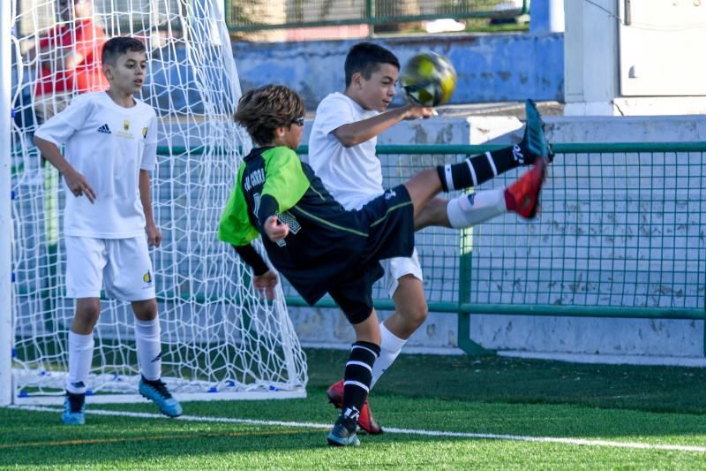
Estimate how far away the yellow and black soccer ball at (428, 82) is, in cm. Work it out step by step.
Edge pixels: (399, 78), (456, 78)
True span ≈ 26.0 cm
Span in the image = 456 − 399 = 57 px
Focal length ≈ 2530 px
Distance from the camera = focal length × true span ÷ span in the image = 2530 × 26.0 ÷ 57 = 1154.0 cm
